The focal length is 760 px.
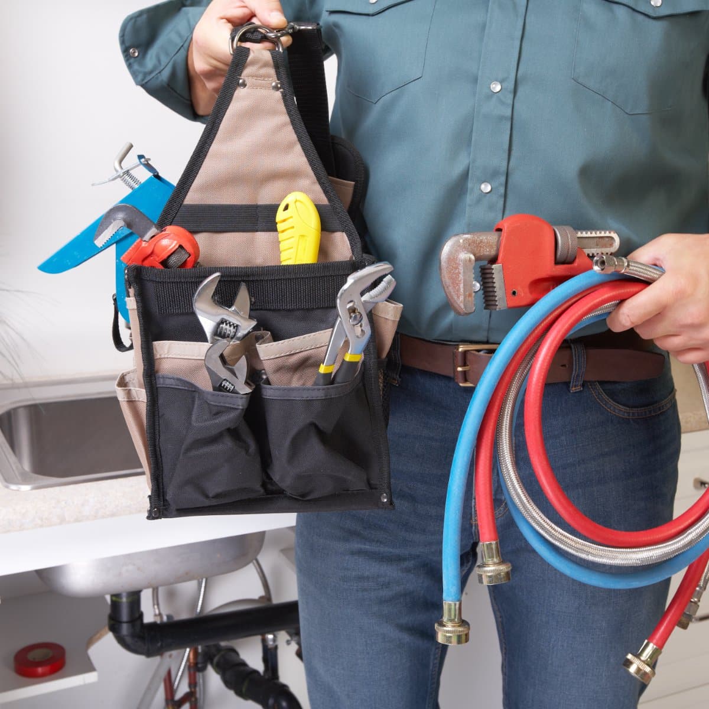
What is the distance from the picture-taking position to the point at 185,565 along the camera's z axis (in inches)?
48.7

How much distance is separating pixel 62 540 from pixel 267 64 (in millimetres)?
693

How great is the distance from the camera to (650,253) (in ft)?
2.16

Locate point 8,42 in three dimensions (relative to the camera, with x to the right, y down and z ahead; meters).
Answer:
(-0.66, -0.59, 1.44)

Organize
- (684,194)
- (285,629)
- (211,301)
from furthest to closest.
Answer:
1. (285,629)
2. (684,194)
3. (211,301)

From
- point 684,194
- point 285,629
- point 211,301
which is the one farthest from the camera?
point 285,629

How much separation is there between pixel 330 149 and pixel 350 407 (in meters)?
0.27

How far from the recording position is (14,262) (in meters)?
1.51

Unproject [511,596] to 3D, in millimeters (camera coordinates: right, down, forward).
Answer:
(175, 271, 848)

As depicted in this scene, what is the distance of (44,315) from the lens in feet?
5.11

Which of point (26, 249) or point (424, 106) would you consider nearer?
point (424, 106)

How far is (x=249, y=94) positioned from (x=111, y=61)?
96cm

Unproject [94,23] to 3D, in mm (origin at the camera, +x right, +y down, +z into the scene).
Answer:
(-512, -652, 1496)

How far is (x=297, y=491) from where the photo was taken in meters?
0.74

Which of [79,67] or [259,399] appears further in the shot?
[79,67]

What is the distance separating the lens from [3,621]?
155cm

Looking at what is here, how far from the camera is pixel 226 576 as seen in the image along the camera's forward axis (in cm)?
180

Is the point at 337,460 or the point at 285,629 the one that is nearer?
the point at 337,460

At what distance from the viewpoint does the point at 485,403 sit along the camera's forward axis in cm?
69

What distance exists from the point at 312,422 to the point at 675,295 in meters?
0.34

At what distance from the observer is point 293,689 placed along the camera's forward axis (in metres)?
1.85

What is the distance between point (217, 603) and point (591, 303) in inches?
55.8

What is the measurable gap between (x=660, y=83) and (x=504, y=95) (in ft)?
0.50
